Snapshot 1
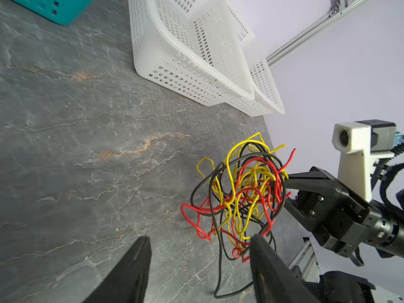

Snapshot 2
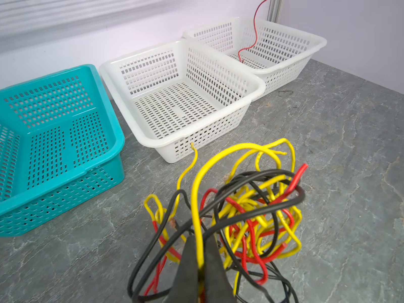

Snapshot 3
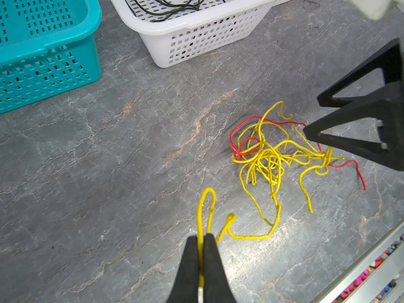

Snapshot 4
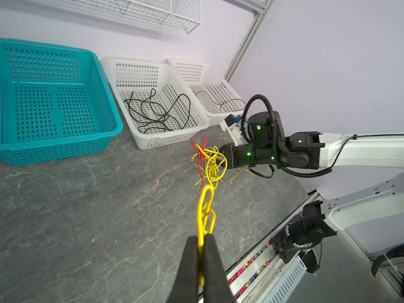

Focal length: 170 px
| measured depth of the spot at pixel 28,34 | 463 mm |
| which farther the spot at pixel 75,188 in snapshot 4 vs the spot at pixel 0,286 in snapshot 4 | the spot at pixel 75,188 in snapshot 4 |
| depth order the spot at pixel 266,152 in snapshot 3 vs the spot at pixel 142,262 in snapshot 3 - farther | the spot at pixel 266,152 in snapshot 3 |
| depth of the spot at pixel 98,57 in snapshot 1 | 235 mm |
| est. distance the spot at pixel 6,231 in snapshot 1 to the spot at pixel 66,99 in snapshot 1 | 127 mm |
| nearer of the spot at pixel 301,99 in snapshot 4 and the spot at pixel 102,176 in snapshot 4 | the spot at pixel 102,176 in snapshot 4 |
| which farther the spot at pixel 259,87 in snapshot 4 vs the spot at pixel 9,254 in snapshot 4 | the spot at pixel 259,87 in snapshot 4 |
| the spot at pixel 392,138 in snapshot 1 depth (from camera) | 198 mm |
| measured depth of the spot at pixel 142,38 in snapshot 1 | 230 mm |
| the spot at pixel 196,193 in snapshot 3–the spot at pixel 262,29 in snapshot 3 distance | 331 mm |
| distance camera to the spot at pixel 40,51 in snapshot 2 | 401 mm |
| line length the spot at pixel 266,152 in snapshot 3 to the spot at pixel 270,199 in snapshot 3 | 65 mm |
